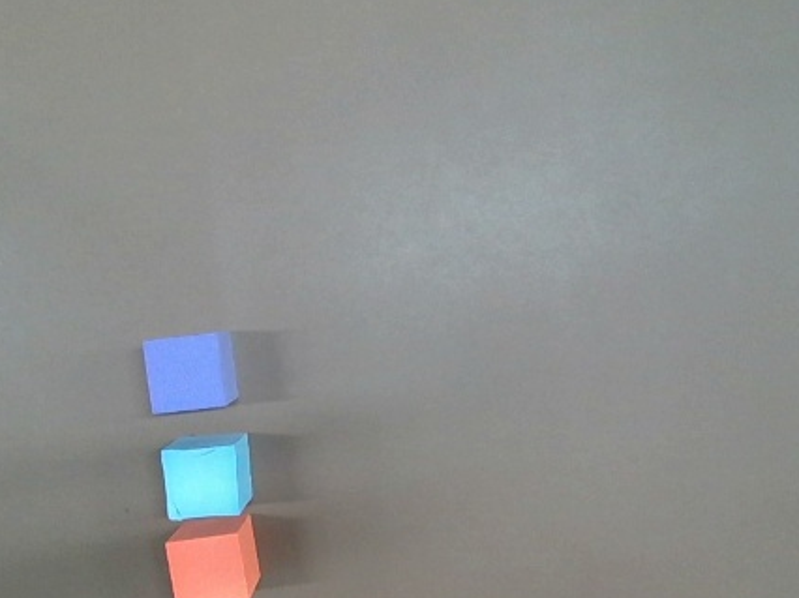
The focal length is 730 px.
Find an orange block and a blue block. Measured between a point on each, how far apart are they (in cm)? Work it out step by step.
Orange block: pixel (211, 550), depth ≈ 60.6 cm
Blue block: pixel (205, 469), depth ≈ 60.0 cm
Difference across the image ≈ 6.8 cm
Depth difference = 60.6 - 60.0 = 0.6 cm
Straight-line distance = sqrt(difference across the image^2 + depth difference^2) = sqrt(6.8^2 + 0.6^2) = 6.8 cm
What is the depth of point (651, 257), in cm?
63.3
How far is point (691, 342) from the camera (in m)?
0.64
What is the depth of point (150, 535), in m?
0.67
